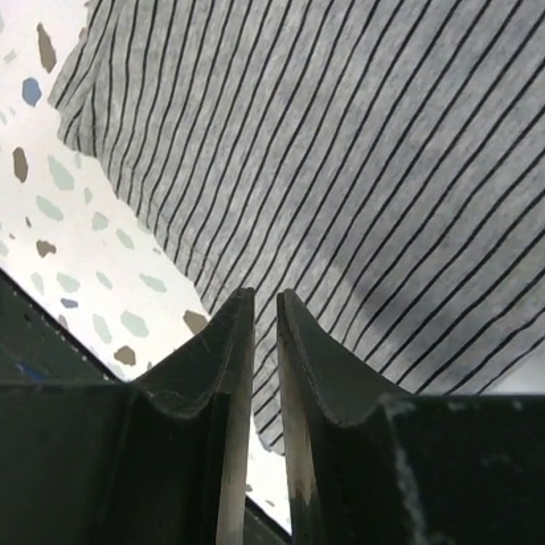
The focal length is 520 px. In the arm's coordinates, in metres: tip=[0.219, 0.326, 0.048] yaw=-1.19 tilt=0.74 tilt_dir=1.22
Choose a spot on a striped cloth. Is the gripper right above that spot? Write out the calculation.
Striped cloth: pixel (404, 118)
Going straight down, the gripper lands at: (322, 254)
Error right in the image ≈ 0.024 m
Error up in the image ≈ 0.050 m
Image right, in the arm's axes = (cos(yaw), sin(yaw)) = (cos(-1.19), sin(-1.19)) = (0.372, -0.928)
Image up, in the arm's axes = (-sin(yaw), cos(yaw)) = (0.928, 0.372)
Move = error right × image right + error up × image up = 0.024 × (0.372, -0.928) + 0.050 × (0.928, 0.372) = (0.055, -0.004) m
Goal = tip + move = (0.219, 0.326) + (0.055, -0.004) = (0.274, 0.322) m
Length of the move = √(0.055² + (-0.004)²) = 0.055 m
Lined up (within 0.02 m)? 0.055 ≥ 0.02, so no
